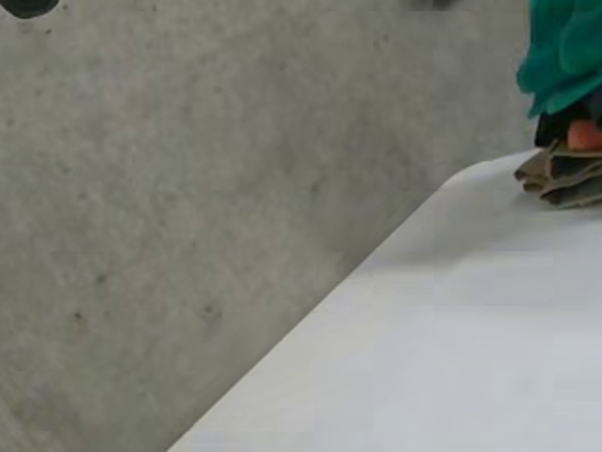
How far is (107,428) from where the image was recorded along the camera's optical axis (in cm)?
67.9

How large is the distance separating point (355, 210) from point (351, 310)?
0.540ft

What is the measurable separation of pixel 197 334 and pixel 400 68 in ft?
1.527

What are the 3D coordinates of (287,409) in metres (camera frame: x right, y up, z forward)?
(-0.011, -0.156, 0.645)

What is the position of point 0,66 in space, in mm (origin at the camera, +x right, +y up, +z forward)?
(-269, 143, 655)

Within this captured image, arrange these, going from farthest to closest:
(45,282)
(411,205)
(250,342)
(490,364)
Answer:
(411,205), (250,342), (45,282), (490,364)

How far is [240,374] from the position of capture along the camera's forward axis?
76.9cm

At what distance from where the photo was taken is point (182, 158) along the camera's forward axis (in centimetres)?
76.0

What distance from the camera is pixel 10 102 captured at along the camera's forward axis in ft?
2.152

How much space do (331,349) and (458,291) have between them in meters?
0.133

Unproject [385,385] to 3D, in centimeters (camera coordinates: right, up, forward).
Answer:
(6.6, -12.4, 58.8)

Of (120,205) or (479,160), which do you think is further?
(479,160)

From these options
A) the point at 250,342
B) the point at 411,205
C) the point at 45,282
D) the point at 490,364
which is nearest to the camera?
the point at 490,364

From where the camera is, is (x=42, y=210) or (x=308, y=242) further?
(x=308, y=242)

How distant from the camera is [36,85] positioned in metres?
0.673

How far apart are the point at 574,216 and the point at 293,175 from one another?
317 mm

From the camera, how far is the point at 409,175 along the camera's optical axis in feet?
3.170

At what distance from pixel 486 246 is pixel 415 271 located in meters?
0.083

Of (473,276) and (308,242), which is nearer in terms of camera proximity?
(473,276)

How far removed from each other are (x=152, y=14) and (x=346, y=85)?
26.8 centimetres

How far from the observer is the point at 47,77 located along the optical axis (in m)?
0.680

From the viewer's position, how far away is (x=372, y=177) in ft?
3.031

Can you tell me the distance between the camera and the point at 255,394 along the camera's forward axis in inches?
28.05
